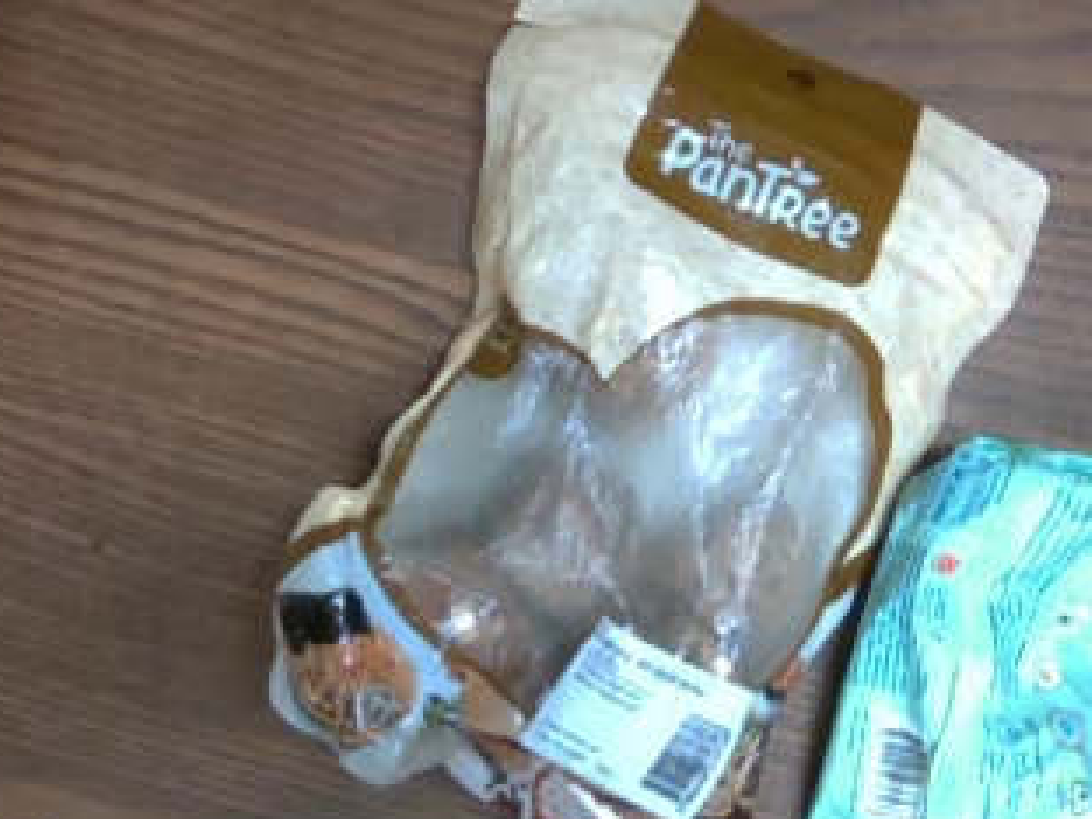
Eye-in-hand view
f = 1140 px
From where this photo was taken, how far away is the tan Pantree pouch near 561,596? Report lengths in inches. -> 10.9
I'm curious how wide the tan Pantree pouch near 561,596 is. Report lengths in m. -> 0.120
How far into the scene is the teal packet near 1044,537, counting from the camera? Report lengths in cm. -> 28.7
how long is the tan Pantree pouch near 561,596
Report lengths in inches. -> 8.3
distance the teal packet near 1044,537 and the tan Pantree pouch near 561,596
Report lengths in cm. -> 12.3
